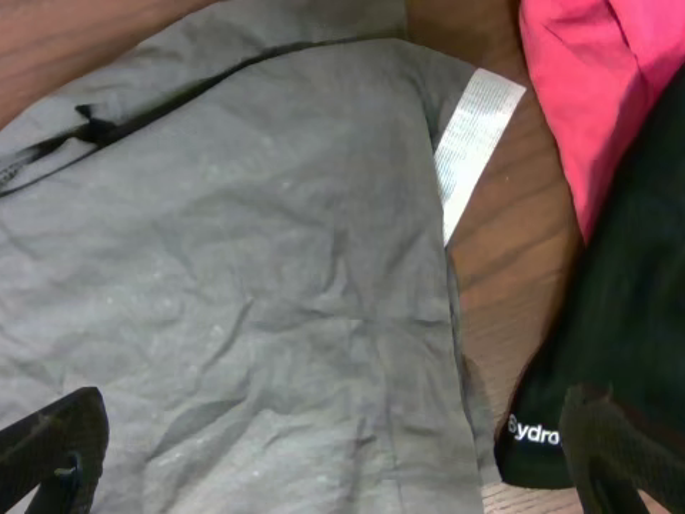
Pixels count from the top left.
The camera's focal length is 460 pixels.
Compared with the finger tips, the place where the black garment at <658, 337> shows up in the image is higher.
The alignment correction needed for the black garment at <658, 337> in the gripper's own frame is 17 cm to the right and 7 cm down.
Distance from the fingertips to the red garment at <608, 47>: 24 cm.
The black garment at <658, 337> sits 22 cm from the gripper's fingertips.
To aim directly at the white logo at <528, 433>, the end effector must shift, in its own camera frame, down.
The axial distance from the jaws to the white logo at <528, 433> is 12 cm.
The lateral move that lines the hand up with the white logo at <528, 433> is 11 cm to the right.
